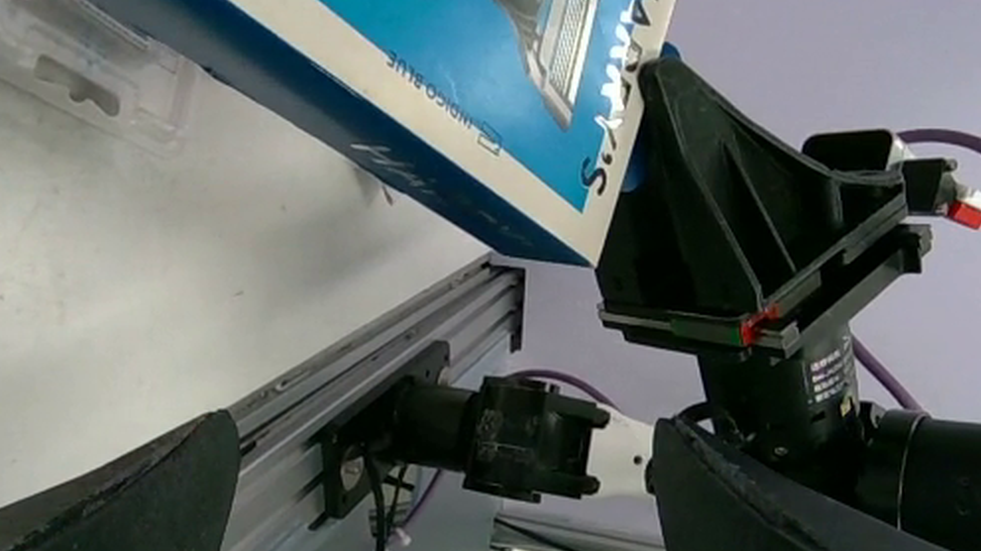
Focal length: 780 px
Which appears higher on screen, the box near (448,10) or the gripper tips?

the box near (448,10)

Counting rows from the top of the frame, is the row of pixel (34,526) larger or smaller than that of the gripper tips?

larger

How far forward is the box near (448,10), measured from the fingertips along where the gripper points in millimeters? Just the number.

77

